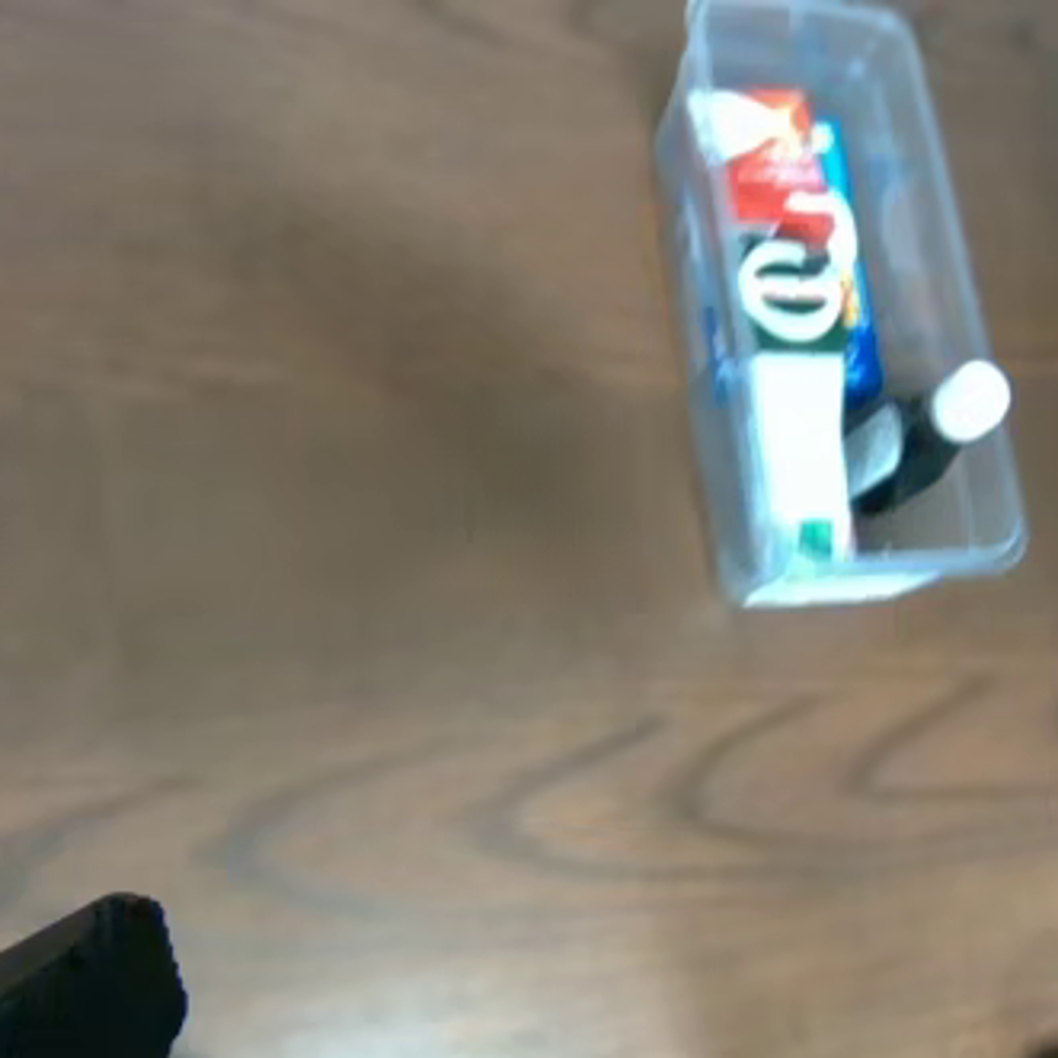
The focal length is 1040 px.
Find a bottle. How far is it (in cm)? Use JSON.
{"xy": [909, 433], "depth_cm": 51.3}
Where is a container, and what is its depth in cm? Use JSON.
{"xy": [739, 49], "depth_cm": 54.7}
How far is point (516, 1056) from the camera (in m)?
0.454
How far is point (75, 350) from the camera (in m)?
0.485
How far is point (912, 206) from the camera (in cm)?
55.3
